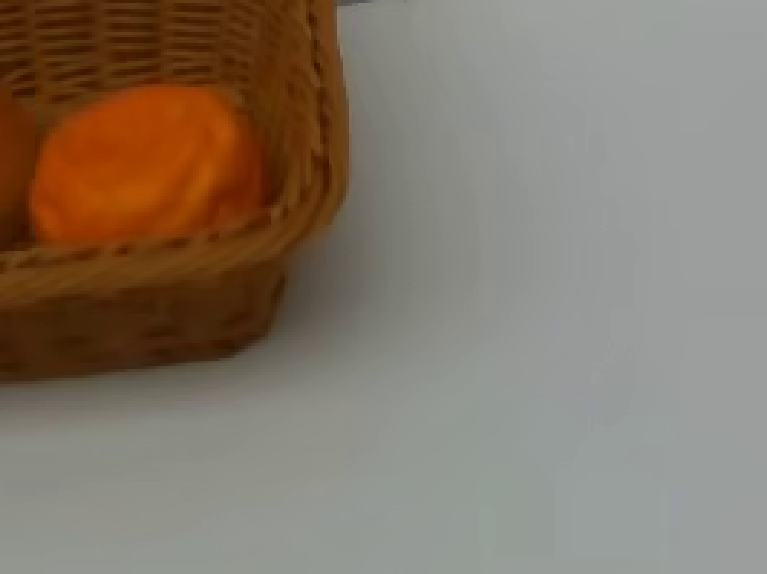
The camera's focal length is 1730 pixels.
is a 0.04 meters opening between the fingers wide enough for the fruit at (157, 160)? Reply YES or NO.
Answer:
NO
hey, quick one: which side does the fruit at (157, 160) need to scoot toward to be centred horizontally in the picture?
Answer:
right
